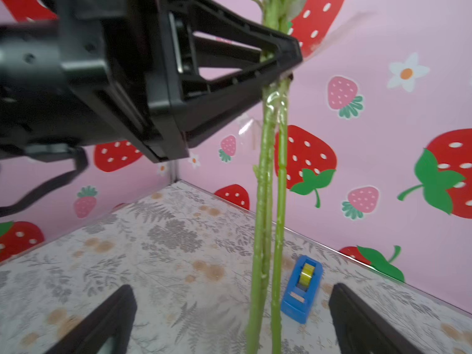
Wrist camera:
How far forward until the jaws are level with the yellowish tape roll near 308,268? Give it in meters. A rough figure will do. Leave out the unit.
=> 0.24
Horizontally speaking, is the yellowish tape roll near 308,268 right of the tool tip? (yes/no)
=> Yes.
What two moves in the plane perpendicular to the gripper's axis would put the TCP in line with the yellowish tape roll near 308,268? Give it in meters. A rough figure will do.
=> right 0.15, down 0.26
